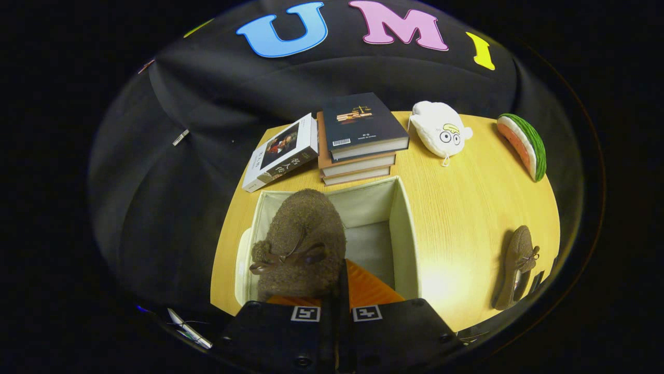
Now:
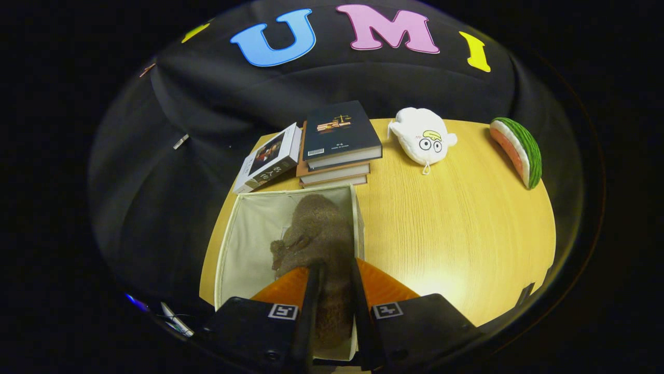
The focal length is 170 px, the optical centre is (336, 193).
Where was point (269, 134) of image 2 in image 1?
[277, 127]
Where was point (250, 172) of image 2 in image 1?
[262, 166]
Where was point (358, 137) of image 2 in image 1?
[382, 128]
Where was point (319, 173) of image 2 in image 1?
[343, 164]
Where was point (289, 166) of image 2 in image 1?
[309, 158]
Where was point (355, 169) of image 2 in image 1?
[380, 160]
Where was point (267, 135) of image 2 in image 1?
[275, 127]
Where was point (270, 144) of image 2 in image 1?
[282, 135]
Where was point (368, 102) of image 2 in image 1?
[380, 95]
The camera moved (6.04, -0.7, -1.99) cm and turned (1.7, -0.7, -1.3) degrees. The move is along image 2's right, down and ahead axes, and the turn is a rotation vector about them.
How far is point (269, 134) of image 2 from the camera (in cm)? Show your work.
In image 1: (277, 127)
Lens distortion: too large to triangulate
Depth by eye ≈ 71.9 cm
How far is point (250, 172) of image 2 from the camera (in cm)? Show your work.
In image 1: (262, 166)
Lens distortion: too large to triangulate
Depth by eye ≈ 45.9 cm
